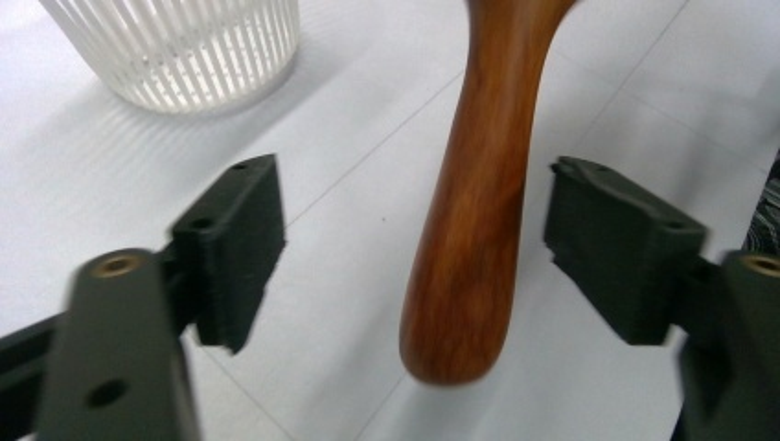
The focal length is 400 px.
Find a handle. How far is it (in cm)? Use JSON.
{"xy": [462, 280], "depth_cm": 10.1}
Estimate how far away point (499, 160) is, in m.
0.102
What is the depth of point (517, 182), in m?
0.105
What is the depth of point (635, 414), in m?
0.182
